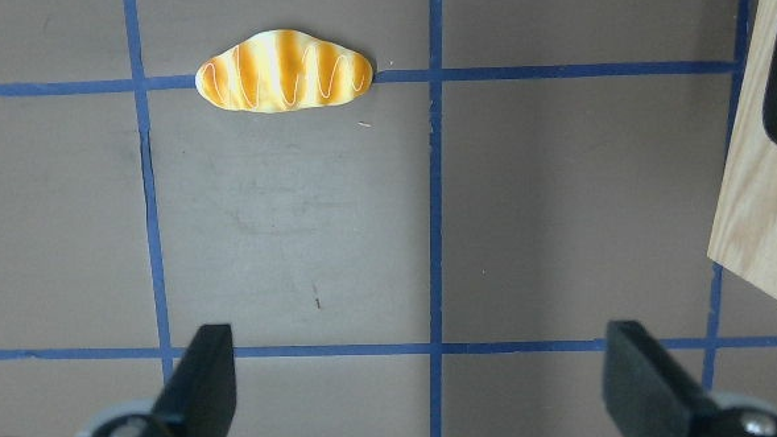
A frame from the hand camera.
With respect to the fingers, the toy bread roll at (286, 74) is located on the left.
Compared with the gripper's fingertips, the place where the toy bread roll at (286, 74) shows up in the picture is higher.
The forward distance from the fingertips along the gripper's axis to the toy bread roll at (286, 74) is 32.6 centimetres.
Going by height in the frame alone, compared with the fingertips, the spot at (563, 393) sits lower.
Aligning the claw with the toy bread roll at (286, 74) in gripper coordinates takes 8.6 centimetres to the left and 5.5 centimetres up.
